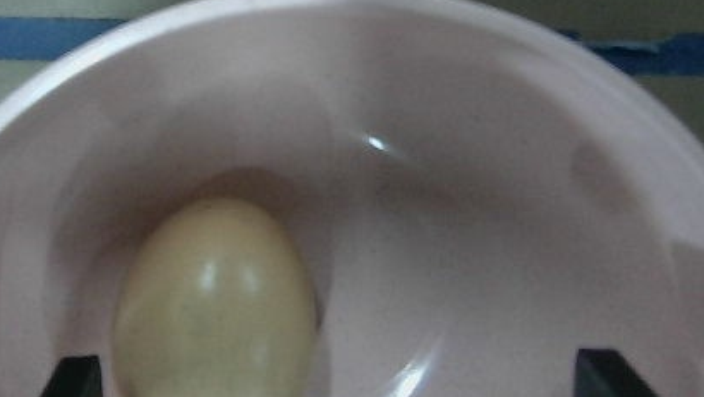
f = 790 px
**Question:** Are my finger tips less than 9 cm off from the pink bowl at 497,208?
**Answer:** yes

